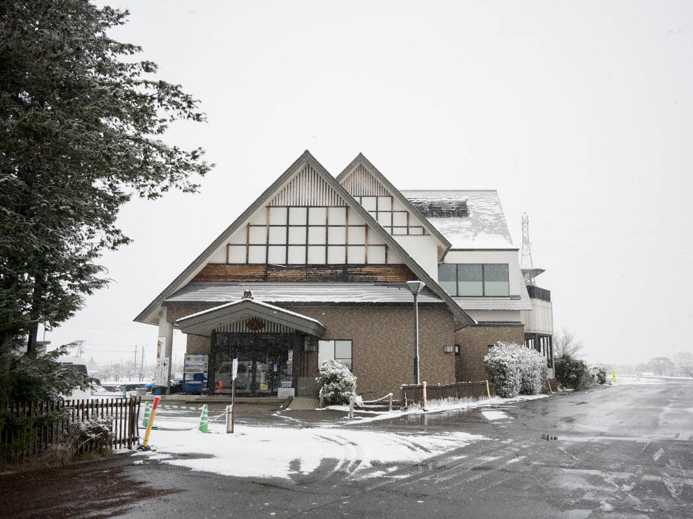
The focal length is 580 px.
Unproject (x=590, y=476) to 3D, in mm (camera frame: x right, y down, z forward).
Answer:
(3764, 3348, 8876)

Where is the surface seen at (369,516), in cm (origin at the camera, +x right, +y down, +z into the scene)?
(26, 294, 668)

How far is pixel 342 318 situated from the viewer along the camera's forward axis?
25.3 meters

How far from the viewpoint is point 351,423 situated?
16472mm

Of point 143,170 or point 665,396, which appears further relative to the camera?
point 665,396

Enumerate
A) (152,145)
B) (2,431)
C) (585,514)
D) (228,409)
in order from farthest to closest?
(228,409)
(152,145)
(2,431)
(585,514)

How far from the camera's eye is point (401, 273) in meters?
26.1

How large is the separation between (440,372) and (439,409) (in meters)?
4.64

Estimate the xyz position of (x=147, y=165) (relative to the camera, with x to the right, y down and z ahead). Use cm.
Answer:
(-377, -178, 1120)

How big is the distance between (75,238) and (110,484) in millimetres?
4741

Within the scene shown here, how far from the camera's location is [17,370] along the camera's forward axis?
9878mm

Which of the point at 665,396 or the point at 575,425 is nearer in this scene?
the point at 575,425

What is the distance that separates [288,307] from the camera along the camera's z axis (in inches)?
996

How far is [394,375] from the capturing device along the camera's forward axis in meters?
25.0

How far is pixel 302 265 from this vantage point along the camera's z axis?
2648 centimetres

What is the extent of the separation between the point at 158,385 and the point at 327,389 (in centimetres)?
831

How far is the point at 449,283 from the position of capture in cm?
3524

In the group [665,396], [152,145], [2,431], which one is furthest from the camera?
[665,396]

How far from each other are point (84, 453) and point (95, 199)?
4.70 m

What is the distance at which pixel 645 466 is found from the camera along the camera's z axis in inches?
382

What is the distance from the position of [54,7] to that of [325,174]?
55.3ft

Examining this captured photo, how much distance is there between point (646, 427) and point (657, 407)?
8812 millimetres
